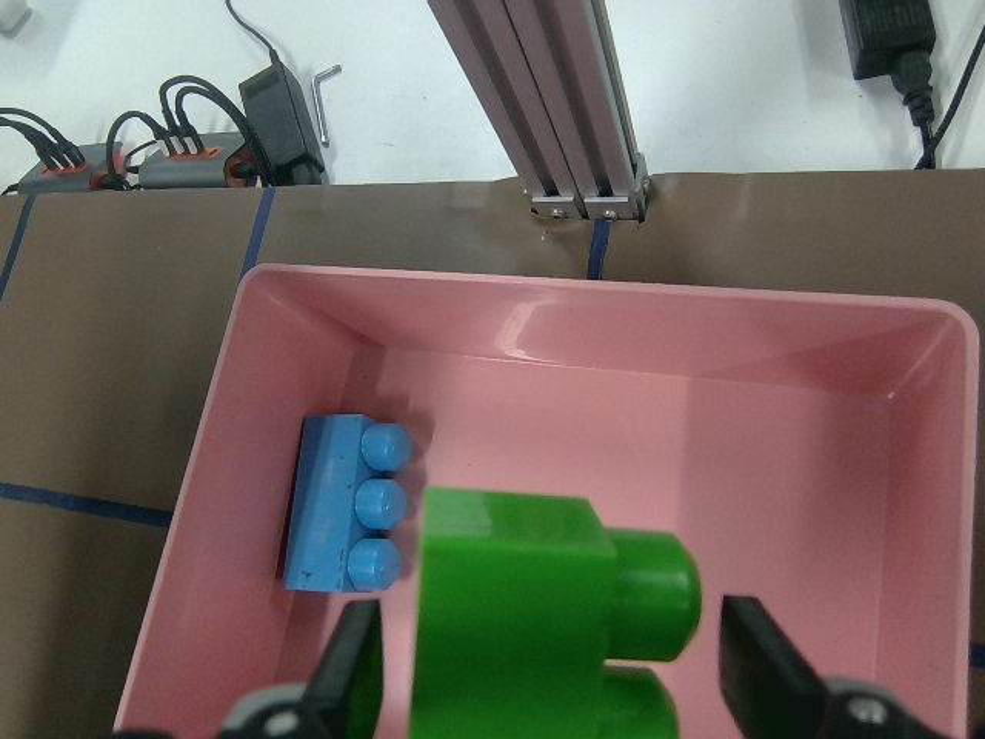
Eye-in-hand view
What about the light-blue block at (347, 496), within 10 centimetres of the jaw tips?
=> Nope.
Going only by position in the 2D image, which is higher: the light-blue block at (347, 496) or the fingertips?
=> The light-blue block at (347, 496).
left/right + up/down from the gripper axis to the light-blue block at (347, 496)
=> 9.3 centimetres left; 3.6 centimetres down.
